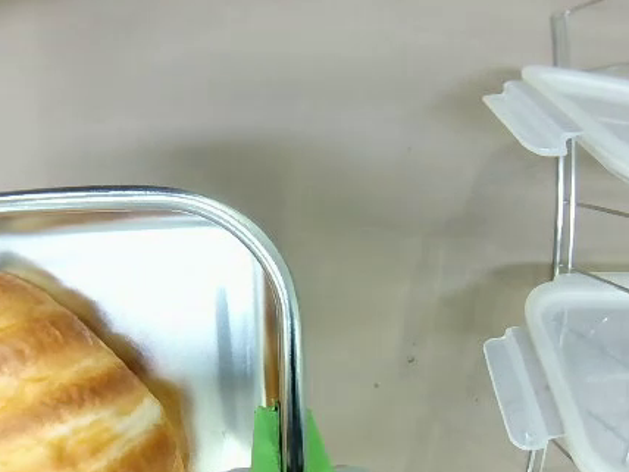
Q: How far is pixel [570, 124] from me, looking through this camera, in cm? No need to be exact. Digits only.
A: 17
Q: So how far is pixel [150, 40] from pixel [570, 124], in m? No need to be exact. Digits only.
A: 0.22
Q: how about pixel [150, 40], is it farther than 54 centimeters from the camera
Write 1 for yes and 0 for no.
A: 0
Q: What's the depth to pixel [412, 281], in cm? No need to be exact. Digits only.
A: 30
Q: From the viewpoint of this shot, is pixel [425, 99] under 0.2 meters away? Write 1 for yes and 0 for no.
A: 0
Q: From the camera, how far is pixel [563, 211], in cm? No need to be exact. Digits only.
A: 30
